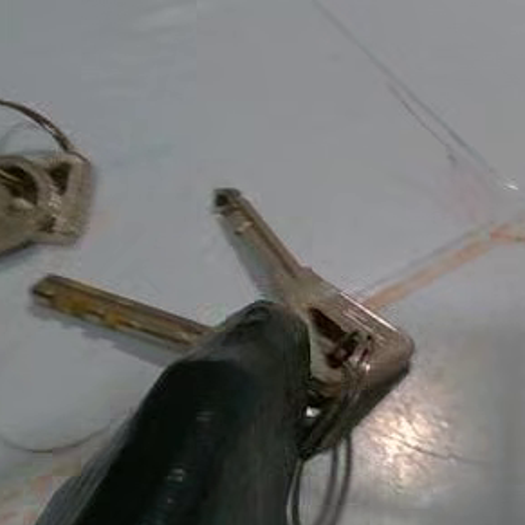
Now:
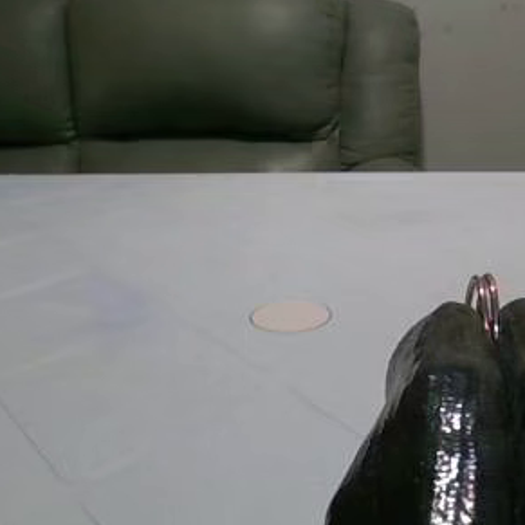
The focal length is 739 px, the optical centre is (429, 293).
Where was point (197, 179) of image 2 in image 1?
out of view
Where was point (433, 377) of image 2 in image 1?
on the gripper
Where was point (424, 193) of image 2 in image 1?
out of view
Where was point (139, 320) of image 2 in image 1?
out of view
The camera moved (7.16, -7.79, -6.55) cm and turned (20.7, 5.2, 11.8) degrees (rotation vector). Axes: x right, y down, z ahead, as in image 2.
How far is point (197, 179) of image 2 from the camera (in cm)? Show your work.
Same point in image 1: out of view, so can't triangulate
Depth by eye ≈ 86.2 cm
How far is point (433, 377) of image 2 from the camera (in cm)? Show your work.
Same point in image 1: it moves with the camera, so can't triangulate
Depth by eye ≈ 7.2 cm
